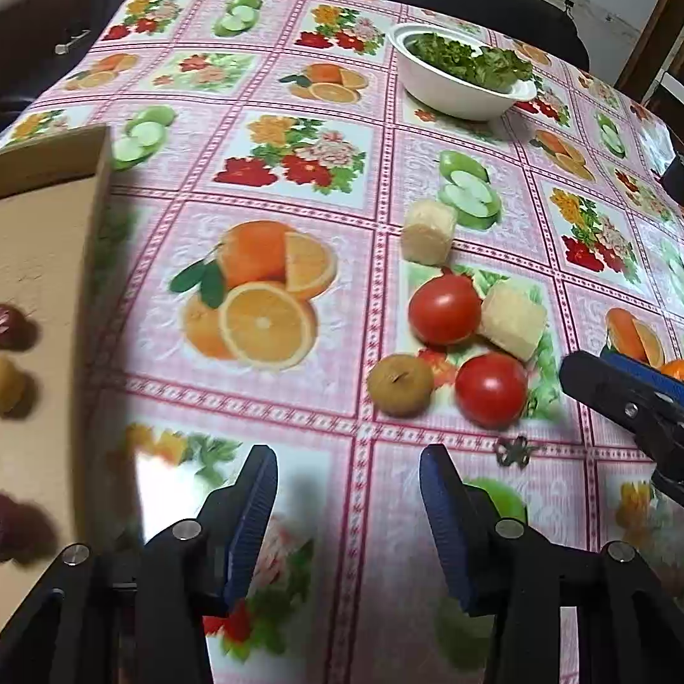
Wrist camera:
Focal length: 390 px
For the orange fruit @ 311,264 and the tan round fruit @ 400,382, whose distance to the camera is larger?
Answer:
The orange fruit
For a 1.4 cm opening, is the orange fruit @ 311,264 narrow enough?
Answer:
No
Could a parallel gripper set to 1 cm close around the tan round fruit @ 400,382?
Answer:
No
